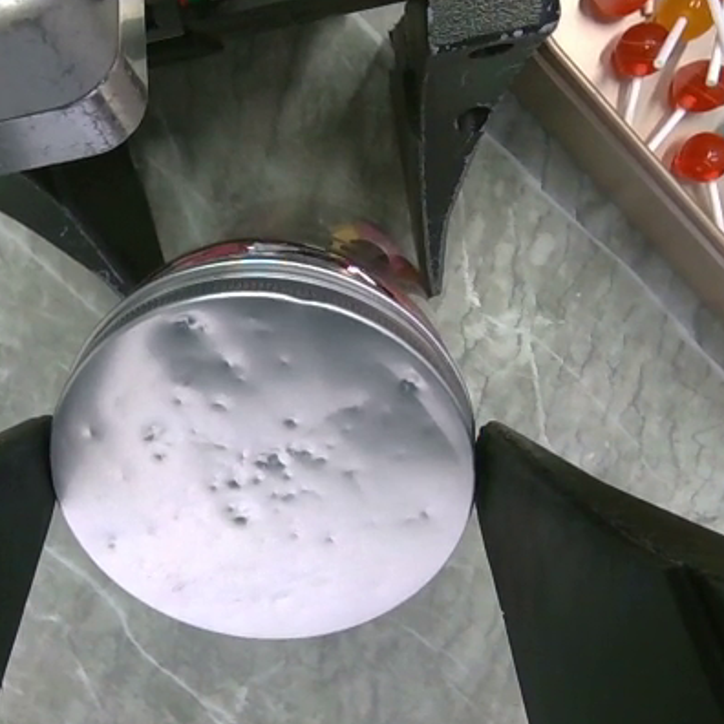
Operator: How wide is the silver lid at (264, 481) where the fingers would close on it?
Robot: Roughly 80 millimetres.
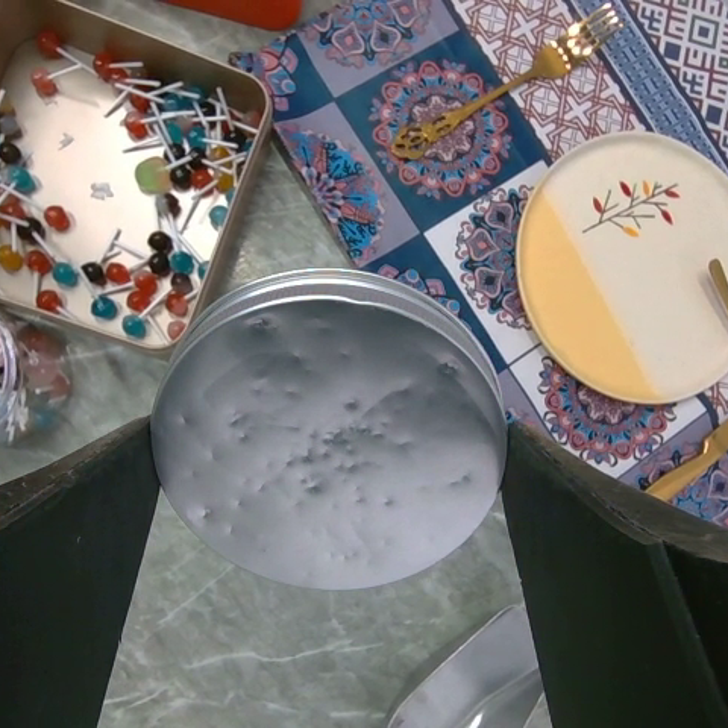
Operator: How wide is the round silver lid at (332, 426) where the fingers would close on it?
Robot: Roughly 80 millimetres.
